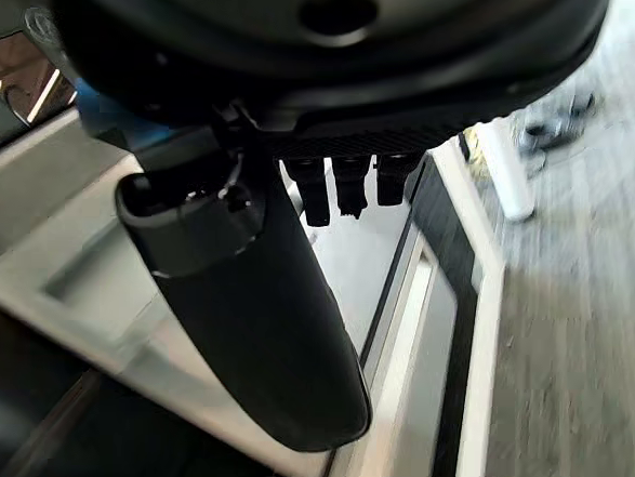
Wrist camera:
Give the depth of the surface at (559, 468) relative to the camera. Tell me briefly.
44.6 centimeters.

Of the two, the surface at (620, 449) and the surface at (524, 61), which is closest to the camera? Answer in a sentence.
The surface at (524, 61) is closer.

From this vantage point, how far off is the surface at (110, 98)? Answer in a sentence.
It's about 5.1 centimeters away.

